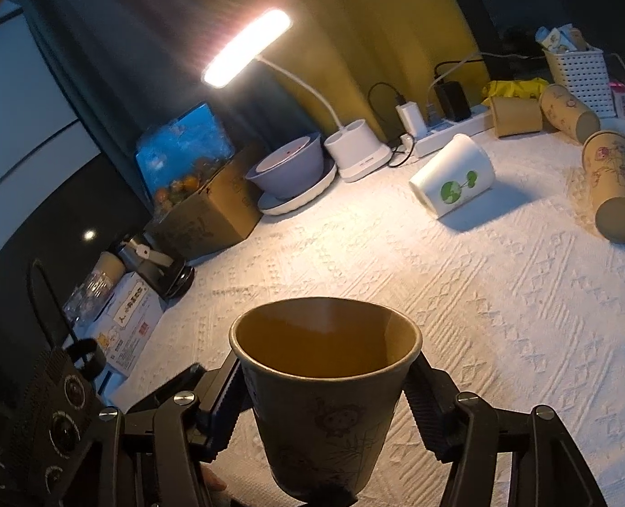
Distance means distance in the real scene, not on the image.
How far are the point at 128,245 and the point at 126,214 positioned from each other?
0.158 meters

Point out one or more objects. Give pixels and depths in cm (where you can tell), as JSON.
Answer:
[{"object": "white plate", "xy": [308, 193], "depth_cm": 49.3}, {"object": "lit white desk lamp", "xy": [256, 46], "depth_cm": 31.5}, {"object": "white power strip", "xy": [447, 130], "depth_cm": 39.9}, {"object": "white textured tablecloth", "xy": [533, 336], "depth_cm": 14.4}, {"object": "white lattice basket", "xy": [578, 74]}]

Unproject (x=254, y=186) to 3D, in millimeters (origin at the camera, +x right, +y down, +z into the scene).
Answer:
(-126, -145, 589)

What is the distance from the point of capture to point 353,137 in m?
0.487

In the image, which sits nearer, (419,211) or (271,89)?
(419,211)

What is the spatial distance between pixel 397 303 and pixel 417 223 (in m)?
0.114

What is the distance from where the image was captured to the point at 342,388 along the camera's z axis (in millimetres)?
70

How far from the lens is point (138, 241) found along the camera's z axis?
505mm

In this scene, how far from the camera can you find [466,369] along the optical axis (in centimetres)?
16.1

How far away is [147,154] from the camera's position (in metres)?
0.576

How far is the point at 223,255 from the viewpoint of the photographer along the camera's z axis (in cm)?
54.4

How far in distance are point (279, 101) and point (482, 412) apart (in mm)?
582

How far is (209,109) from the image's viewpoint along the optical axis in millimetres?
571

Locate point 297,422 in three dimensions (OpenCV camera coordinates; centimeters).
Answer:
(-0.5, 5.2, 7.6)

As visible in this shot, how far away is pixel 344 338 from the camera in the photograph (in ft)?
0.432

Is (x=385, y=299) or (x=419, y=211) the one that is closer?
(x=385, y=299)

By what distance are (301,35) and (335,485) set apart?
0.556 m

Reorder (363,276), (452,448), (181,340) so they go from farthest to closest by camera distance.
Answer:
(181,340) → (363,276) → (452,448)
